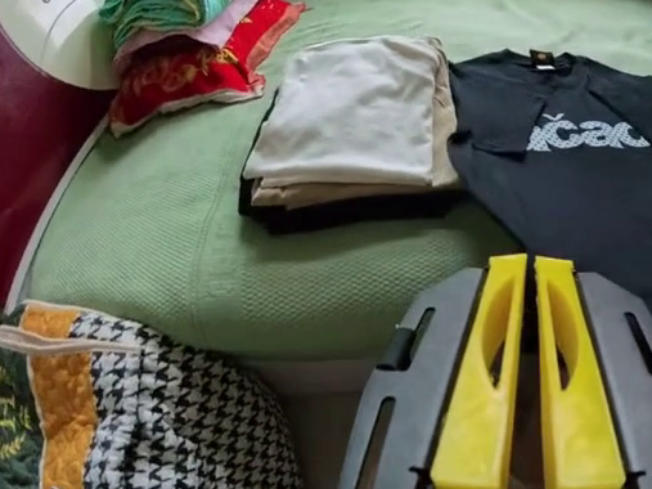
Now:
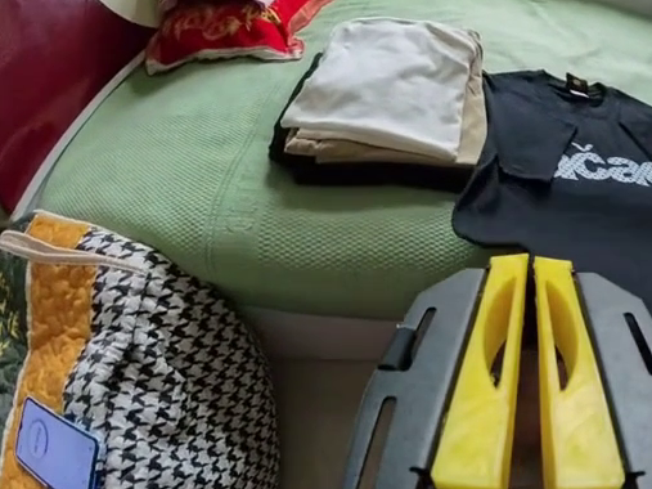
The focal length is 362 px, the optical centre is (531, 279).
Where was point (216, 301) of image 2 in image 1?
[214, 363]
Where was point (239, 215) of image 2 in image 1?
[219, 278]
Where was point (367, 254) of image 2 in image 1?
[352, 299]
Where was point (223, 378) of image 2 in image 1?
[235, 436]
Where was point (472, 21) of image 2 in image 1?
[436, 24]
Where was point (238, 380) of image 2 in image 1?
[251, 435]
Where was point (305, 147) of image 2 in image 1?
[271, 196]
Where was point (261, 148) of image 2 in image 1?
[231, 202]
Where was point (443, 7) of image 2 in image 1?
[405, 14]
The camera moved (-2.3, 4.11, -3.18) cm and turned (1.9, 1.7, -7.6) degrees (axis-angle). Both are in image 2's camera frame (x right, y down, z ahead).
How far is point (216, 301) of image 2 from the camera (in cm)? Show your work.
In image 1: (214, 363)
Lens distortion: too large to triangulate
Estimated depth ~ 42.5 cm
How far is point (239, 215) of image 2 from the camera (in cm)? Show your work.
In image 1: (219, 278)
Lens distortion: too large to triangulate
Estimated depth ~ 38.7 cm
